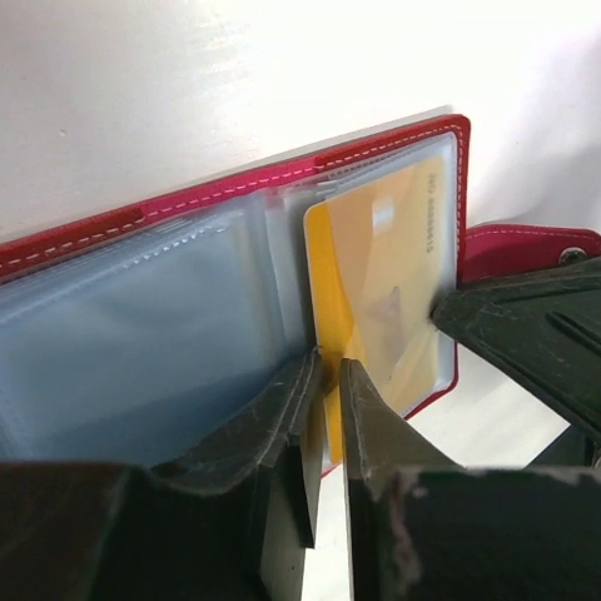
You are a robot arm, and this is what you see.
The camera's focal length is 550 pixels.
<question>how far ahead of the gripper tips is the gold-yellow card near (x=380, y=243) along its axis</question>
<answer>Around 1.1 inches forward.</answer>
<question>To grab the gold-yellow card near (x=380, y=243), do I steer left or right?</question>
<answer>Right.</answer>
